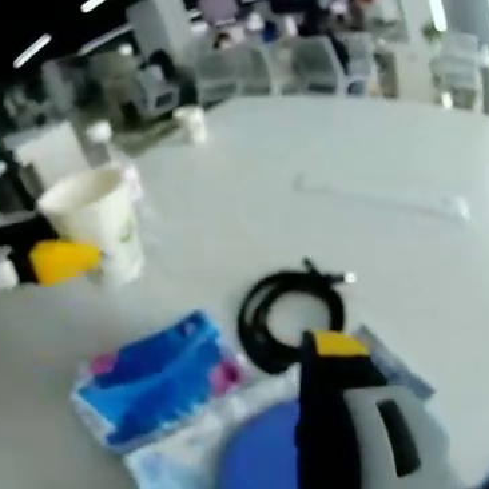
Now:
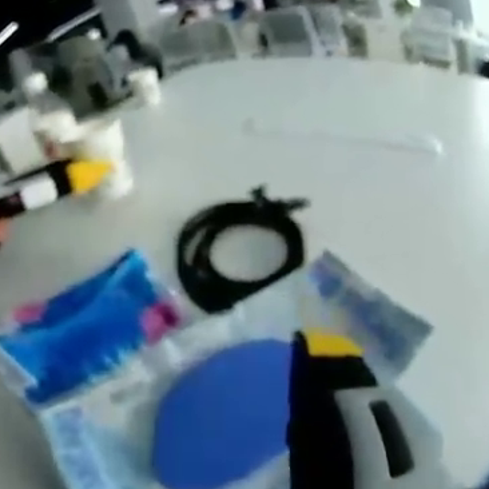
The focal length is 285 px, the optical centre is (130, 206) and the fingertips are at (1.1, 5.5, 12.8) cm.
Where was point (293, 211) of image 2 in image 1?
[337, 283]
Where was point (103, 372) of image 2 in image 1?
[174, 420]
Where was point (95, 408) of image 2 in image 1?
[173, 451]
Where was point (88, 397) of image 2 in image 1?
[167, 442]
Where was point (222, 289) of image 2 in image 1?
[277, 352]
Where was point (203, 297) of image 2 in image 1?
[263, 360]
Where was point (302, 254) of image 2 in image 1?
[343, 325]
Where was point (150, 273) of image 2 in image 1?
[217, 336]
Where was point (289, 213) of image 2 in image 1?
[334, 285]
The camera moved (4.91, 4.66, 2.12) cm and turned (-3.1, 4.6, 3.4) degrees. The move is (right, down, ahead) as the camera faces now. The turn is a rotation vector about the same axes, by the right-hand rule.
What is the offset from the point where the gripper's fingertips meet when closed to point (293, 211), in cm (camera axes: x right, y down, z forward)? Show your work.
Same point in image 1: (337, 283)
Lens distortion: too large to triangulate
Depth by eye ≈ 22.8 cm
Right of the camera ≈ 14.7 cm
Down from the camera ≈ 0.4 cm
From the fingertips = (right, down, depth) - fingertips = (14.7, 0.4, 22.8) - (1.1, 5.5, 12.8) = (13.6, -5.1, 10.0) cm
Between the fingers? no
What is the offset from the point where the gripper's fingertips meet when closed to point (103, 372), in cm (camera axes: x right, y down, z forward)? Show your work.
Same point in image 1: (174, 420)
Lens distortion: too large to triangulate
Depth by eye ≈ 16.5 cm
Right of the camera ≈ -1.8 cm
Down from the camera ≈ 11.0 cm
From the fingertips = (right, down, depth) - fingertips = (-1.8, 11.0, 16.5) - (1.1, 5.5, 12.8) = (-2.9, 5.5, 3.7) cm
Between the fingers? no
